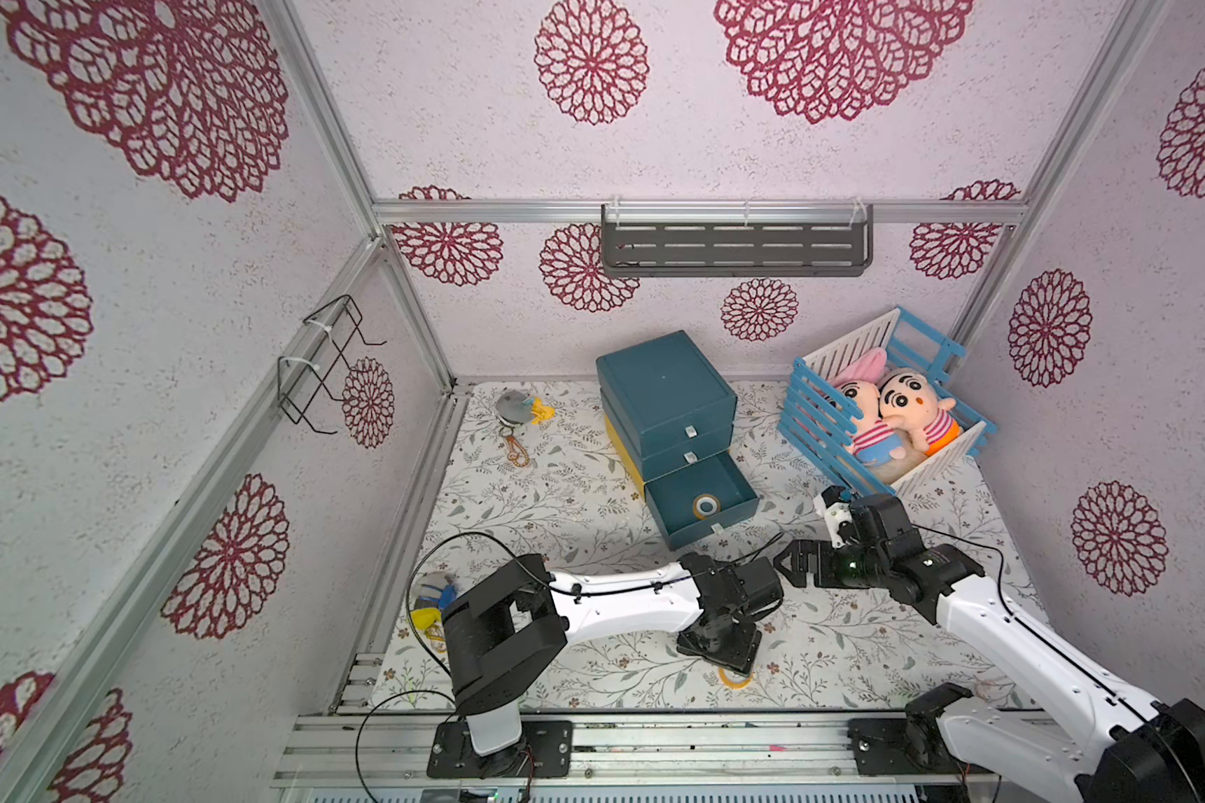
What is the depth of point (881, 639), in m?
0.861
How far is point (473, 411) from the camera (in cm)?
118.9
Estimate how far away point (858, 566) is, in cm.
69.6
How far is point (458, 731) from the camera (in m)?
0.767
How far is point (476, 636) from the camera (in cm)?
47.0
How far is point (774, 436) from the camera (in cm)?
113.7
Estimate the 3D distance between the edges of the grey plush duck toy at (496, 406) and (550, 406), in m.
0.126
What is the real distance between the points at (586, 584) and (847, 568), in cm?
38.7
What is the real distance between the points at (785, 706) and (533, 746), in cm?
37.9
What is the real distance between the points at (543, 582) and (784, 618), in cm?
53.8
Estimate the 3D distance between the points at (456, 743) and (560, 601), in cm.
46.6
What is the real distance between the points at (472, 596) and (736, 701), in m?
0.500
